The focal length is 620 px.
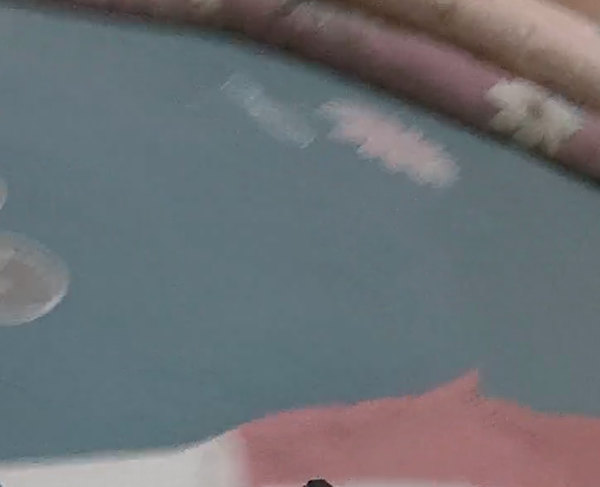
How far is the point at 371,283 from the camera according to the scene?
36.4 centimetres

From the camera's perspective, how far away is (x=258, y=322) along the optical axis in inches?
11.51

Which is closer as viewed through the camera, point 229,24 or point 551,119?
point 229,24

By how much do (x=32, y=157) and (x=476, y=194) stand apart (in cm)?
40.5

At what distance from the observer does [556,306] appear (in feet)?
1.494

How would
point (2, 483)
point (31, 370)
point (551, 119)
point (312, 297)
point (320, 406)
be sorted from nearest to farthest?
1. point (2, 483)
2. point (31, 370)
3. point (320, 406)
4. point (312, 297)
5. point (551, 119)

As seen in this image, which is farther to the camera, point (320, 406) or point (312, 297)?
point (312, 297)

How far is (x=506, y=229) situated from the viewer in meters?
0.541

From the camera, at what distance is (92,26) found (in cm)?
60.4

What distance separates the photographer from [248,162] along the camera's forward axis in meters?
0.439

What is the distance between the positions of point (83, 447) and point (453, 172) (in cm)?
49.1

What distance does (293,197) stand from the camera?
1.372 ft

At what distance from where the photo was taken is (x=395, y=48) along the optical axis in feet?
2.435

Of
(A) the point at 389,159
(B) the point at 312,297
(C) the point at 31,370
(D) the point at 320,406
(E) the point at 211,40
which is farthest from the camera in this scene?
(E) the point at 211,40

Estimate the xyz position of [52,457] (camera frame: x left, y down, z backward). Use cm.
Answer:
(8.3, 7.2, -18.9)

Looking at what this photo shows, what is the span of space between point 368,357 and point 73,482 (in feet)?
0.550

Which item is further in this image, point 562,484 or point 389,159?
point 389,159

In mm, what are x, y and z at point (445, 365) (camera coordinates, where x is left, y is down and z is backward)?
(-80, 63, -326)

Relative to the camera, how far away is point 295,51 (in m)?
0.727

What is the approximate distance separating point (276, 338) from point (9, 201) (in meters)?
0.155

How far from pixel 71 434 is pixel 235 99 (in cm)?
39.5

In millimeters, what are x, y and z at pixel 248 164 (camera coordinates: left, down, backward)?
(35, -56, -435)

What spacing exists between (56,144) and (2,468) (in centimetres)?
24.3
